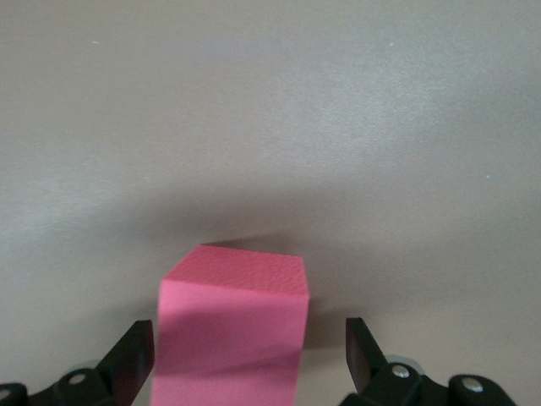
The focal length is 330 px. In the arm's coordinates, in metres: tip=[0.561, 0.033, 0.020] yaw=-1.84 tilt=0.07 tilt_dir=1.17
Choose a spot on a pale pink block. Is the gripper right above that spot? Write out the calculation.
Pale pink block: pixel (233, 308)
Going straight down, the gripper lands at: (251, 323)
Offset right in the image ≈ -0.002 m
Offset up in the image ≈ 0.022 m
Image right, in the arm's axes = (cos(yaw), sin(yaw)) = (cos(-1.84), sin(-1.84)) = (-0.266, -0.964)
Image up, in the arm's axes = (-sin(yaw), cos(yaw)) = (0.964, -0.266)
Move = offset right × image right + offset up × image up = -0.002 × (-0.266, -0.964) + 0.022 × (0.964, -0.266) = (0.022, -0.004) m
New position = tip + move = (0.561, 0.033) + (0.022, -0.004) = (0.583, 0.029) m
Distance to move = √(0.022² + (-0.004)²) = 0.022 m
Lined up (within 0.02 m)? 0.022 ≥ 0.02, so no
